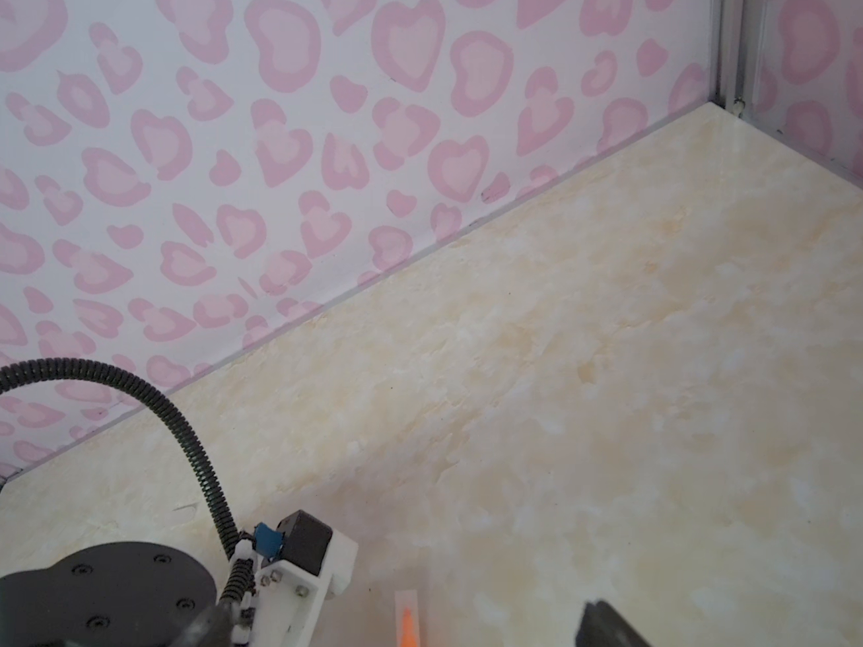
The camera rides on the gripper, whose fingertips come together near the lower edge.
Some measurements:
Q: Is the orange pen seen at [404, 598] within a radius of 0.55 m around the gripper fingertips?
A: Yes.
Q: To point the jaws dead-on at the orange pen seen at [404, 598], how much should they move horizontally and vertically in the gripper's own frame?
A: Right by 0.004 m, down by 0.196 m.
